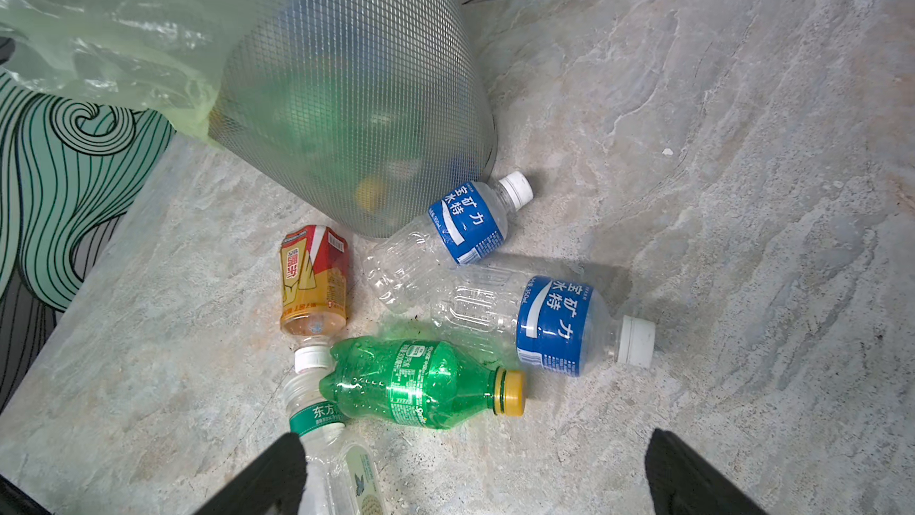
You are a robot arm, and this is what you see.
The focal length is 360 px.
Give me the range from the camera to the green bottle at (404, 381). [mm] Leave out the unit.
261
